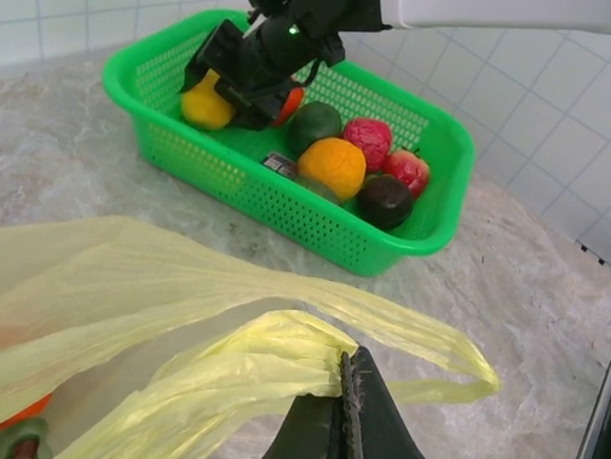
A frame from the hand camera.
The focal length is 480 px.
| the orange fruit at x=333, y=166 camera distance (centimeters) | 50.0 |
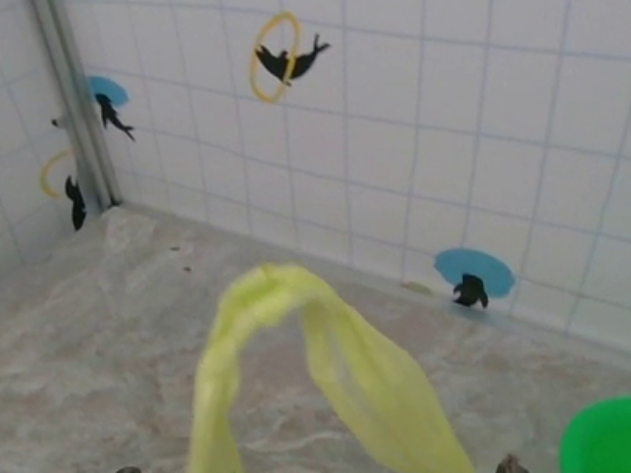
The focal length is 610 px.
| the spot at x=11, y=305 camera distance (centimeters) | 72.6 |
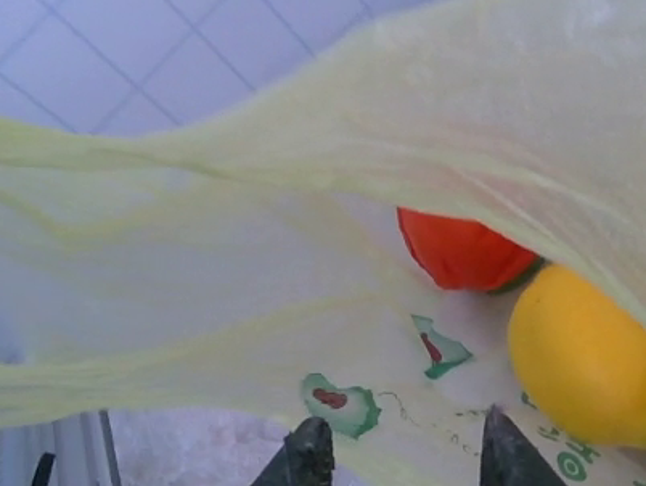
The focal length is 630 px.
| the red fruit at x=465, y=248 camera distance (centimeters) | 31.7 |
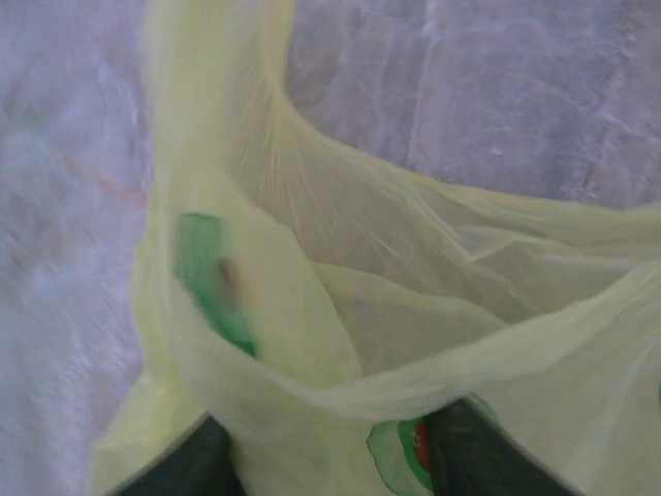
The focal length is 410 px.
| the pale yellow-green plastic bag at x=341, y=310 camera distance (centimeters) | 13.6 |
